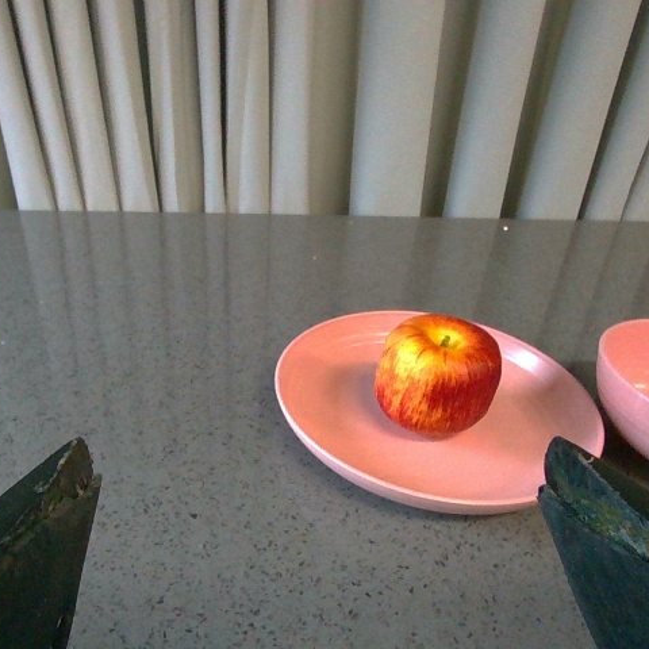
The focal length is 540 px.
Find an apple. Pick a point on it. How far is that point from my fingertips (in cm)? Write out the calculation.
Where the fingertips would meet: pixel (308, 446), depth ≈ 10.2 cm
Apple: pixel (440, 365), depth ≈ 29.3 cm
Ahead = object depth - fingertip depth = 29.3 - 10.2 = 19.1 cm
Right of the fingertips ≈ 8.9 cm
Down from the fingertips ≈ -0.3 cm
Straight-line distance = √(ahead² + right² + down²) = √(19.1² + 8.9² + (-0.3)²) = 21.1 cm
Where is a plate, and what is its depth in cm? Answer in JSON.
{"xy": [484, 469], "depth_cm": 30.8}
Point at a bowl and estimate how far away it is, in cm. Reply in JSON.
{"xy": [644, 354], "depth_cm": 36.0}
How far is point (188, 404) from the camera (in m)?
0.363
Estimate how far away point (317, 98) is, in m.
0.656
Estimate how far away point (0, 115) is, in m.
0.663
